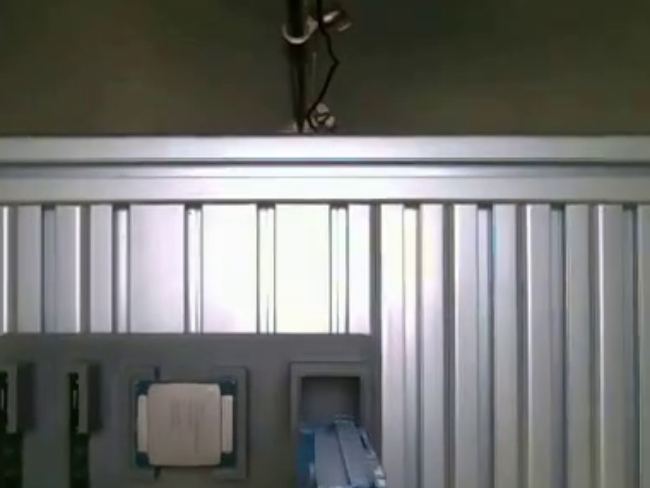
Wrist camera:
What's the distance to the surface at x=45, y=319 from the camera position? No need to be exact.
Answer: Approximately 35 cm.
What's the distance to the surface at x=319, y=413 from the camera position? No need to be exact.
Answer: Approximately 35 cm.
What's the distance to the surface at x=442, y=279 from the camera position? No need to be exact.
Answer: Approximately 37 cm.
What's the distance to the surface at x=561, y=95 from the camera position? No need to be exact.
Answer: Approximately 123 cm.
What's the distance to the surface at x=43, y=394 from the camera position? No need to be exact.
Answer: Approximately 34 cm.
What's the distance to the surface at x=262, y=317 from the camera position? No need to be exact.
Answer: Approximately 36 cm.
